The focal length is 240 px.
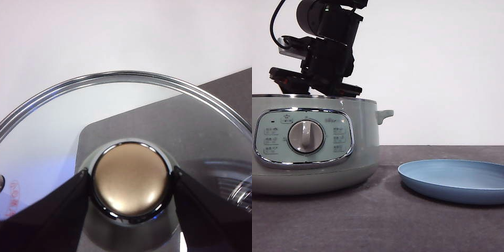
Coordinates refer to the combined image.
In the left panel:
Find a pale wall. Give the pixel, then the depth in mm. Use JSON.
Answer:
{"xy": [117, 36], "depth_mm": 679}

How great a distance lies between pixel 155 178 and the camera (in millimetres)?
116

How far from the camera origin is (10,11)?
2.139 feet

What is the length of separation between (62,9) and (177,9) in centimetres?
30.7

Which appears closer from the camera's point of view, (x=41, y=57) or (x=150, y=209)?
(x=150, y=209)

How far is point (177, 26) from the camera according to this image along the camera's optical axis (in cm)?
65.7

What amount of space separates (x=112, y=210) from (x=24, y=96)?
0.694m

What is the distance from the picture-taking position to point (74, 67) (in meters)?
0.710

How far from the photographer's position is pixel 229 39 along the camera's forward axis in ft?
2.231

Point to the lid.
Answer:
(38, 136)

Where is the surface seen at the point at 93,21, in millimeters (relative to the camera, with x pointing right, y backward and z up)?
(-89, -661, 288)

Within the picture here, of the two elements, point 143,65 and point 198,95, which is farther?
point 143,65

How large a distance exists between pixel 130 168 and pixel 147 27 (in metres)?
0.620

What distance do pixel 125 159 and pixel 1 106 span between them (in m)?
0.716

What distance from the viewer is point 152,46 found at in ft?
2.289

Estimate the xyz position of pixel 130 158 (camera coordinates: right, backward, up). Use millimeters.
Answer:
(3, -119, -16)

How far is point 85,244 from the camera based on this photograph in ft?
0.439

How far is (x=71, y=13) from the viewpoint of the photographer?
655mm

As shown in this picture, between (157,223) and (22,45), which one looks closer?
(157,223)
